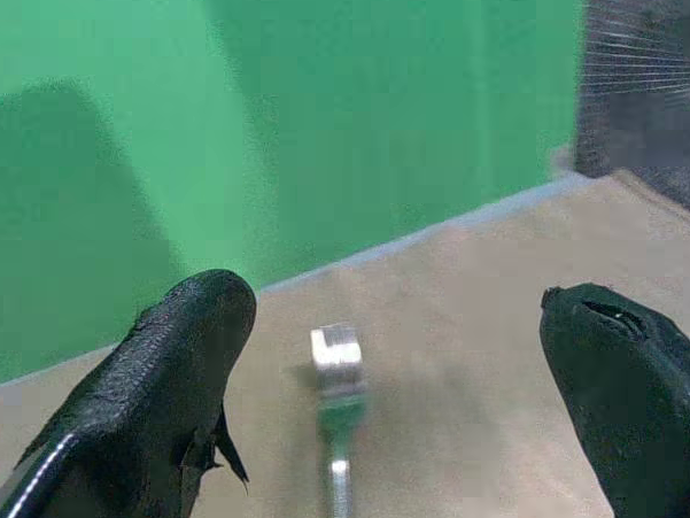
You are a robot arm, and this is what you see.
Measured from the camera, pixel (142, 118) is 316 mm away.
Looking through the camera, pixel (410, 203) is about 395 mm away.
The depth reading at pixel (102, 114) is 309 mm.
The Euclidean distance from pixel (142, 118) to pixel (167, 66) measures 39 mm.
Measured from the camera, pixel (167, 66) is 303 mm away.
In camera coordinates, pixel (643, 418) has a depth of 68 mm.
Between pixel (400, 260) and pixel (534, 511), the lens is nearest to pixel (534, 511).
